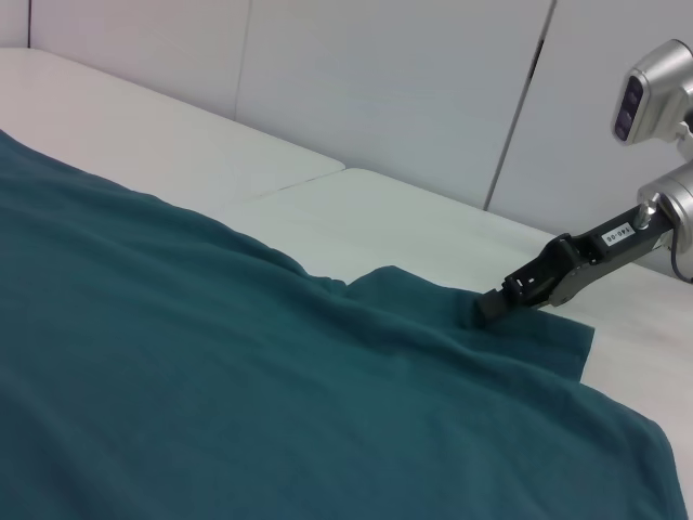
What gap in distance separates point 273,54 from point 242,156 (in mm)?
184

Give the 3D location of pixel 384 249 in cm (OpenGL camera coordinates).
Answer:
(4.3, 1.4, -61.8)

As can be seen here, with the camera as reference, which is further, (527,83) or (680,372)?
(527,83)

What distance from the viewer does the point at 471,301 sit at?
0.516 metres

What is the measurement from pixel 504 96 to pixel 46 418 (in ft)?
2.062

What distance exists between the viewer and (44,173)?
58.6 cm

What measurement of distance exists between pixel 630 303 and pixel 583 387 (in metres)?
0.240

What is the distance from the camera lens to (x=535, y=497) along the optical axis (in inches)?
13.54

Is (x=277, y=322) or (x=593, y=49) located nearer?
(x=277, y=322)

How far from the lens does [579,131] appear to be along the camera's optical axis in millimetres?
753

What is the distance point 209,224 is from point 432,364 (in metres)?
0.232

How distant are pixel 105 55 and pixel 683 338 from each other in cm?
87.5

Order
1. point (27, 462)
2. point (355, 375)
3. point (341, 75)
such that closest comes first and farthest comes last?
point (27, 462), point (355, 375), point (341, 75)

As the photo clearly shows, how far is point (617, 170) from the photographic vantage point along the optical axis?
748mm

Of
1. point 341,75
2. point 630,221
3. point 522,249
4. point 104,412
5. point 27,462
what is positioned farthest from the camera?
point 341,75

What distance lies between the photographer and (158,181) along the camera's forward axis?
2.129 feet

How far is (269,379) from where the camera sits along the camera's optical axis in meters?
0.386

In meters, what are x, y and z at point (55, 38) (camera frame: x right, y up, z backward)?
(-0.445, 0.355, -1.046)

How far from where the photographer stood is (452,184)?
834 mm

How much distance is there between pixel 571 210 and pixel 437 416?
1.555 ft

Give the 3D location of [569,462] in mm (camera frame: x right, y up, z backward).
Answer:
(130, -112, -378)

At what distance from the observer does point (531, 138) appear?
0.778 metres

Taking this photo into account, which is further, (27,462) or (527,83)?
(527,83)
